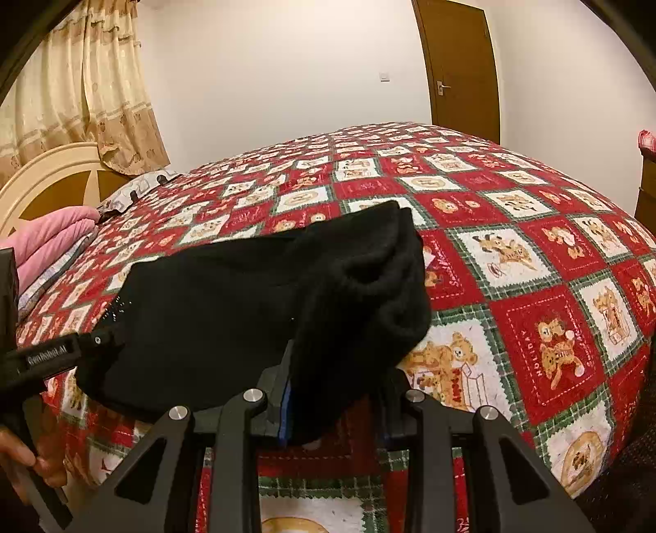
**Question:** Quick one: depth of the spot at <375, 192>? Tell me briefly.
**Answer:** It's about 0.327m away.

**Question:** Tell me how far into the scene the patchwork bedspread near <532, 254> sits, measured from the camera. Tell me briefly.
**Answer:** Close to 0.180m.

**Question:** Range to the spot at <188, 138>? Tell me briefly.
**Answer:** Maybe 1.877m.

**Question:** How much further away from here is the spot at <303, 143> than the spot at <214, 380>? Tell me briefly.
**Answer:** Roughly 0.895m farther from the camera.

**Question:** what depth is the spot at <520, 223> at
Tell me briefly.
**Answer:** 0.220m, roughly.

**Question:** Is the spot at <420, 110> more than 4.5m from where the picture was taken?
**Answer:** nope

